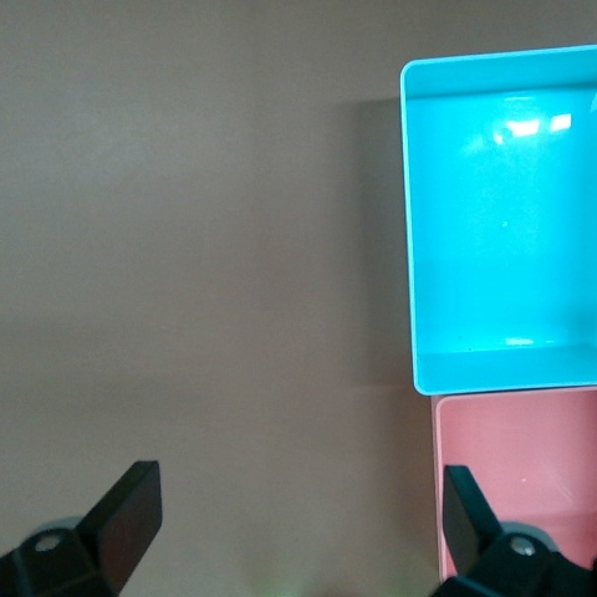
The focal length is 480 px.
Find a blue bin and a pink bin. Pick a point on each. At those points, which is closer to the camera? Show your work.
Blue bin: pixel (535, 149), depth: about 53.9 cm
Pink bin: pixel (567, 460), depth: about 60.9 cm
Comparison: 53.9 < 60.9
Answer: blue bin
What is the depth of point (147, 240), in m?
0.573
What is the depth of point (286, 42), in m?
0.523
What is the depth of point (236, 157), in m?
0.550
